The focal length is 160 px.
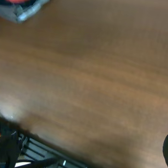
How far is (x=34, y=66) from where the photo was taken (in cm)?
63.0

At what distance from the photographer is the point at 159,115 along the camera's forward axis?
445mm

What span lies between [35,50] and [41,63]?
75 millimetres

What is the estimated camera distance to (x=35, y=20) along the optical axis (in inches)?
28.11

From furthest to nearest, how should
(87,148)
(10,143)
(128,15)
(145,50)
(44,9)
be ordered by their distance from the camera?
(44,9) > (128,15) > (145,50) > (87,148) > (10,143)

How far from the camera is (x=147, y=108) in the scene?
1.507ft

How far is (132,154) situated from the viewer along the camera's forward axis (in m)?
0.43

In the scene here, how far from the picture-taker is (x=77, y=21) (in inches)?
25.41

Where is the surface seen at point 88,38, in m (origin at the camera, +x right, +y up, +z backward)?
(0.019, 0.176, -0.602)

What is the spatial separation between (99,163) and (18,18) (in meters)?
0.68

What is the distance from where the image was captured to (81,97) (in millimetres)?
530

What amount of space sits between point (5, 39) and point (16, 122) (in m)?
0.39

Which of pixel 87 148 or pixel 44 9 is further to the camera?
pixel 44 9

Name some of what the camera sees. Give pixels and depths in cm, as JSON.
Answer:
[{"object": "table", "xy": [97, 69], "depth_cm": 54.8}]

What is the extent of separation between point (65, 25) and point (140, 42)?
1.032ft

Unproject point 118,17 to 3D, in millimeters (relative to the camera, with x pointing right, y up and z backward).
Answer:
(135, 258, -597)

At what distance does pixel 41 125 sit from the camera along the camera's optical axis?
53.7 cm

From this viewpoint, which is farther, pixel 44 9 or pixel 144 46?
pixel 44 9
